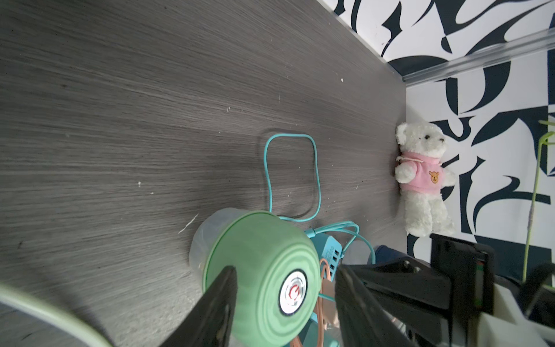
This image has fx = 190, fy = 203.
<question>What lateral correction lines the TCP up with the mint green grinder in centimetres?</question>
<answer>2.4 centimeters to the left</answer>
<question>How far must I push the gripper forward so the fingertips line up with the mint green grinder in centimetres?</question>
<answer>3.4 centimeters</answer>
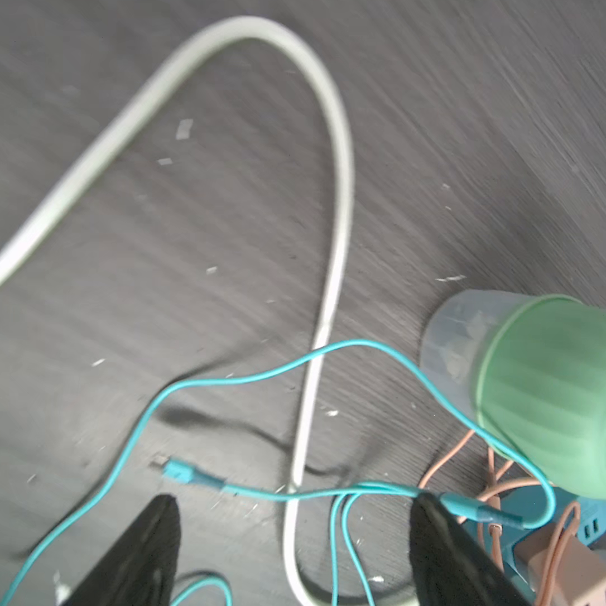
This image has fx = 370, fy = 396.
<question>What lateral correction lines the TCP up with the mint green grinder in centimetres?</question>
<answer>12.3 centimeters to the right</answer>
<question>How far must I push the gripper forward so the fingertips line up with the mint green grinder in centimetres?</question>
<answer>6.8 centimeters</answer>
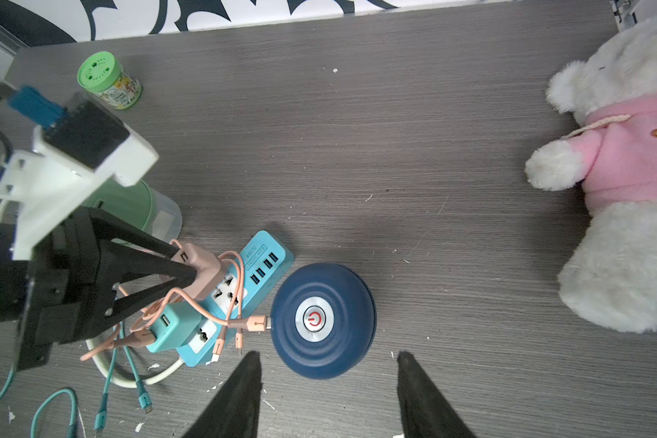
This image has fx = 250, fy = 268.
<question>What lateral correction lines the TCP up with the blue power strip in centimetres?</question>
<answer>8.6 centimeters to the left</answer>
<question>How far must I push the gripper forward so the fingertips line up with the blue power strip in centimetres?</question>
<answer>17.8 centimeters</answer>
